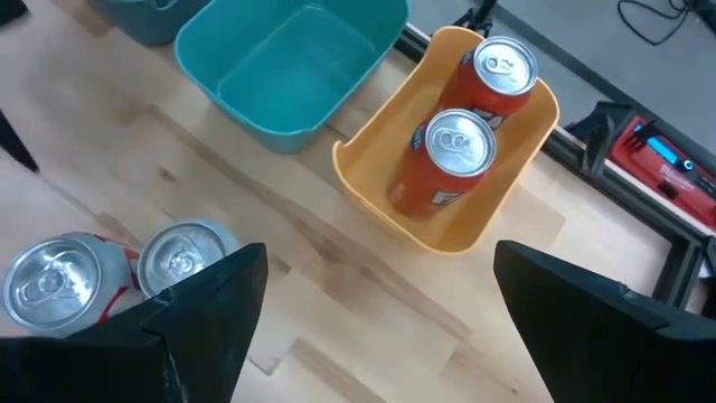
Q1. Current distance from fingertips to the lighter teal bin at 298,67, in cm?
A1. 34.8 centimeters.

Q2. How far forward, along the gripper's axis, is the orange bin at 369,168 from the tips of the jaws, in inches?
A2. 10.9 inches.

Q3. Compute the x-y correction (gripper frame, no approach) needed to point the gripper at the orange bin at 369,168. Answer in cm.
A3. Right: 0.4 centimeters and down: 4.9 centimeters.

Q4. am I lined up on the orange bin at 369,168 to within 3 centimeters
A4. No.

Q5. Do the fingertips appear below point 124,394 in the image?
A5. No.

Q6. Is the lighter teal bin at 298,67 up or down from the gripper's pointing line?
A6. Up.

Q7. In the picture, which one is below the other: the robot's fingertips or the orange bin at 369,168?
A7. The robot's fingertips.

